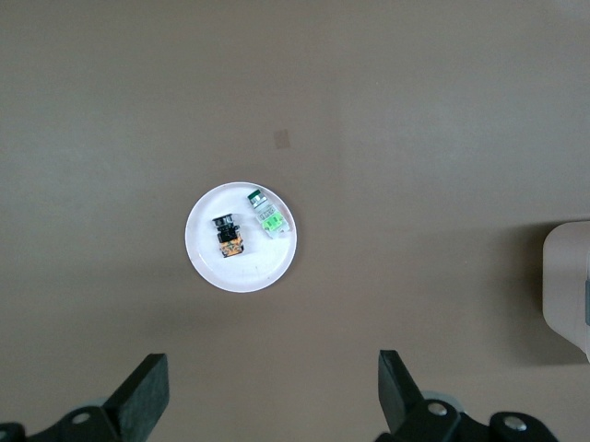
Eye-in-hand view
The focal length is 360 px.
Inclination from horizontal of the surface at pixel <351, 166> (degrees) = 0
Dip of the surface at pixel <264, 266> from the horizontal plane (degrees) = 4
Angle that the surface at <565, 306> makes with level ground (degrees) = 77
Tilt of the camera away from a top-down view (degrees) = 5
